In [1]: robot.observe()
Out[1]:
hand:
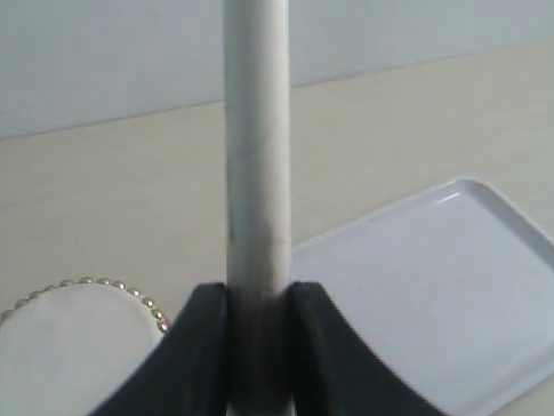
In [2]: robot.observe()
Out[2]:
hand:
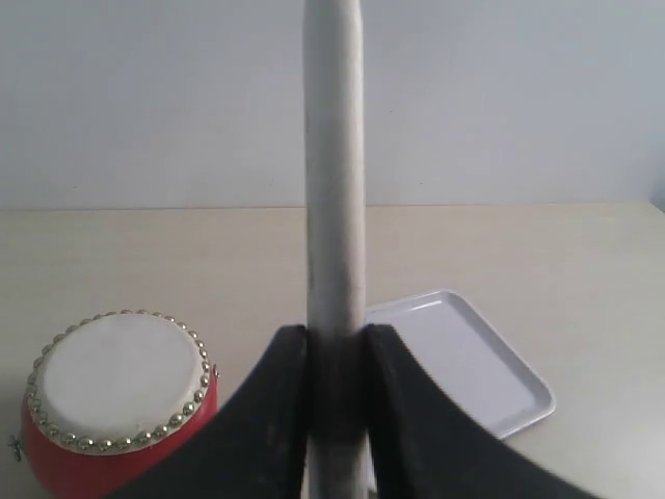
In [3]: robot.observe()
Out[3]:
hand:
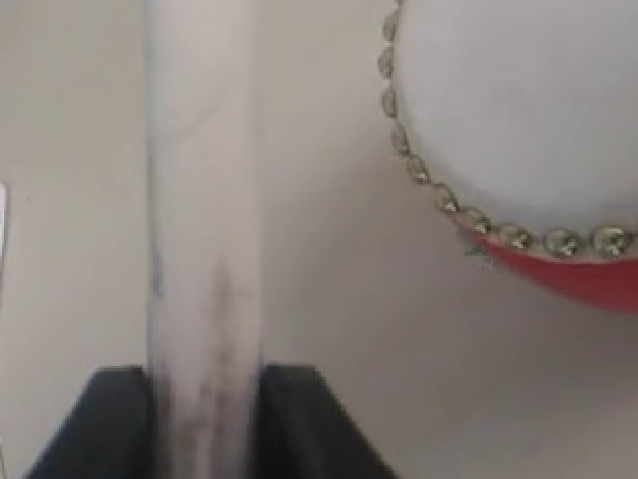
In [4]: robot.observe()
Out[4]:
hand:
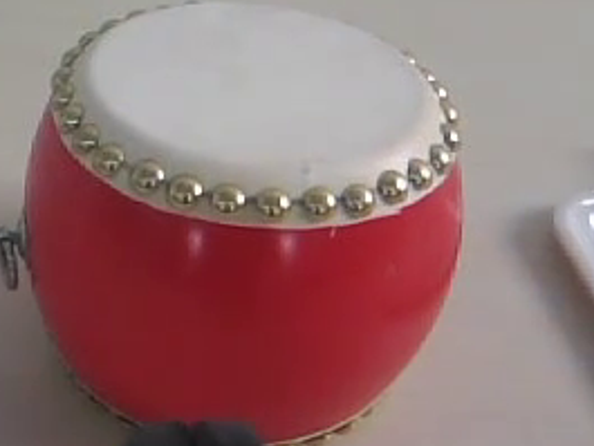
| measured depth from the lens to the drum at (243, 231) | 11.3 inches |
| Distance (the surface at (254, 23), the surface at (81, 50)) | 2.2 inches |
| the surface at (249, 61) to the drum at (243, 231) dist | 2.7 inches |
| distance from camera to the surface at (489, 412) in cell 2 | 21.0 inches |
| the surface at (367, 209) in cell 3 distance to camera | 16.6 inches |
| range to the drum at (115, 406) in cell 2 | 13.6 inches |
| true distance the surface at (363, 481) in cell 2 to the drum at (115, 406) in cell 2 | 11.1 inches |
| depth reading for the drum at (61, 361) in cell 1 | 13.2 inches |
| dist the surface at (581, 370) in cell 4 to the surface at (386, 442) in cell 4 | 3.3 inches |
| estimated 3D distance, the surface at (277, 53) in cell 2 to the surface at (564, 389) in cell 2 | 19.9 inches |
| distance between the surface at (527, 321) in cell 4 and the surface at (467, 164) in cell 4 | 4.1 inches |
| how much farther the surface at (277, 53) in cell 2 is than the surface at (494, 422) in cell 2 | 3.3 inches |
